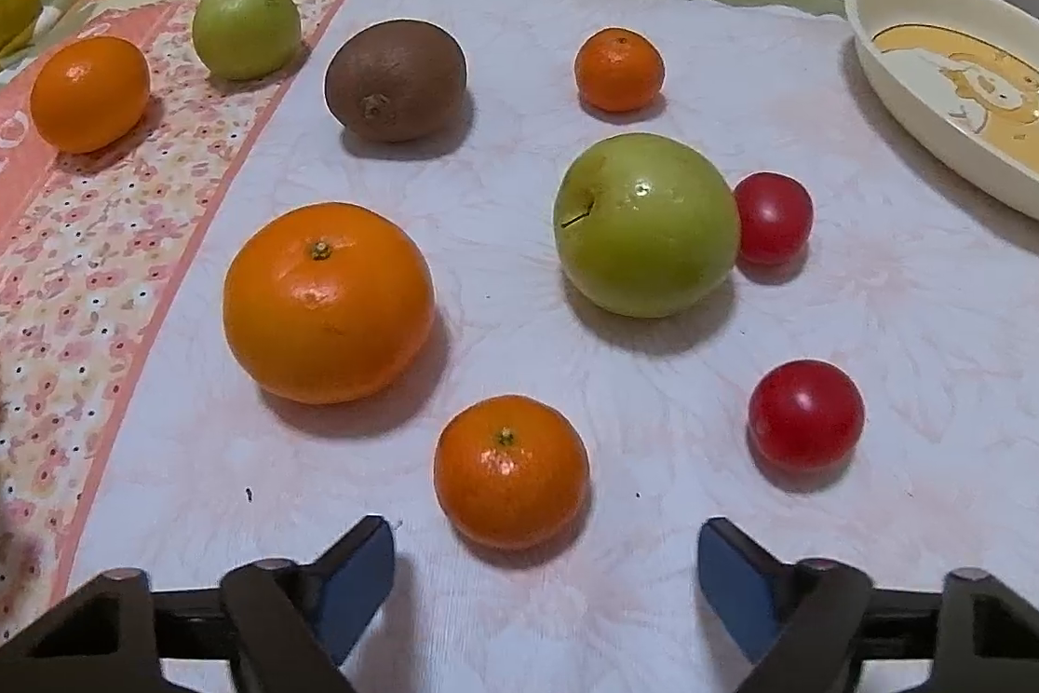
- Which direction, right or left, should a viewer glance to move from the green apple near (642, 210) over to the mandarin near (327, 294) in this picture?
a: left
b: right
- a
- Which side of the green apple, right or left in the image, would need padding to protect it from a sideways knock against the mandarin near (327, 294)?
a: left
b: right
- a
